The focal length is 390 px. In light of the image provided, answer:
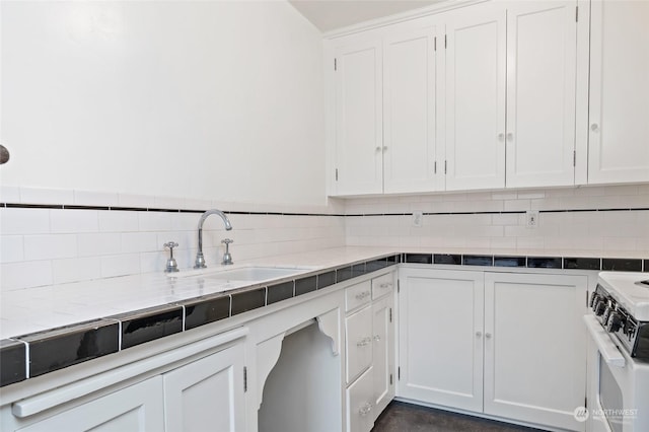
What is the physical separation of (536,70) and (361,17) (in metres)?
1.16

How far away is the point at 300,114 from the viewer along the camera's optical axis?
8.45ft

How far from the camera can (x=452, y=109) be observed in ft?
8.24

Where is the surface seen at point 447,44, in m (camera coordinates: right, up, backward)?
(0.79, 1.10, -2.50)

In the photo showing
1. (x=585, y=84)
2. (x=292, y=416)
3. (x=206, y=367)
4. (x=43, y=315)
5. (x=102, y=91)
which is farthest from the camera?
(x=585, y=84)

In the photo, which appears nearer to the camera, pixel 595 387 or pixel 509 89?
pixel 595 387

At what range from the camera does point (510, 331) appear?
214cm

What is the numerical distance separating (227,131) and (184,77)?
33 centimetres

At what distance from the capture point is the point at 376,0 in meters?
2.44

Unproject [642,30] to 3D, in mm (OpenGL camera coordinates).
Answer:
(1686, 981, -2080)

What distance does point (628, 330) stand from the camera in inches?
40.2

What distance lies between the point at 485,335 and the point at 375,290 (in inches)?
26.8

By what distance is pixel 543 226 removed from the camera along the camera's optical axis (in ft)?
8.41

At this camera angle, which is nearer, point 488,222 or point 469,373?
point 469,373

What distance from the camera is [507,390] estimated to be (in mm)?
2156

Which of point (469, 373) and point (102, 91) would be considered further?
point (469, 373)

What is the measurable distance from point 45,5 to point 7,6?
0.11 meters

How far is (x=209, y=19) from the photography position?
5.98 ft

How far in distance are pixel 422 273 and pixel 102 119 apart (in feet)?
5.95

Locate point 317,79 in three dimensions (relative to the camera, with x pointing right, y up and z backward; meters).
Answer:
(-0.05, 0.97, -2.79)

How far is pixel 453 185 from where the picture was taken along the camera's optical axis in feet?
8.29

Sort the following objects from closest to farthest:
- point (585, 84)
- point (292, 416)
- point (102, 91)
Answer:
point (102, 91) → point (292, 416) → point (585, 84)

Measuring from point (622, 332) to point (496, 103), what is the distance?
168cm
